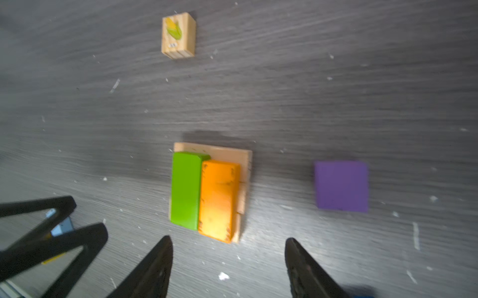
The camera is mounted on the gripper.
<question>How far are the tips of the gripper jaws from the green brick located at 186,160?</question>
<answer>Estimated at 0.072 m.</answer>
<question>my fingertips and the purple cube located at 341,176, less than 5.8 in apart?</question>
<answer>yes</answer>
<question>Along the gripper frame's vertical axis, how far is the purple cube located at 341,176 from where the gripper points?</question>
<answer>The gripper should go 0.023 m up.</answer>
